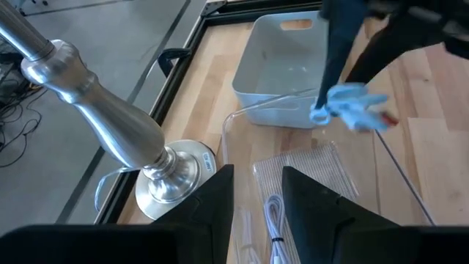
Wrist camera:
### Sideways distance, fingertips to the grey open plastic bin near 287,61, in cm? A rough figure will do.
Right by 9 cm

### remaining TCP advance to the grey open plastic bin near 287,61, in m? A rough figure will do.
Approx. 0.39 m

